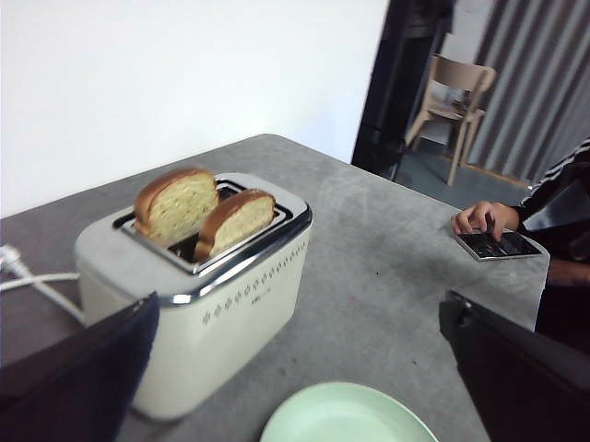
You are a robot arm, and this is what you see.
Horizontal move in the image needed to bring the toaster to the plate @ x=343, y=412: right.
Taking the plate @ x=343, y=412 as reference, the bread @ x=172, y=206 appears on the left side in the photo.
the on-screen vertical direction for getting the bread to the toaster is down
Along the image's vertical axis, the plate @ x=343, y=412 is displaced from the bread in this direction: down.
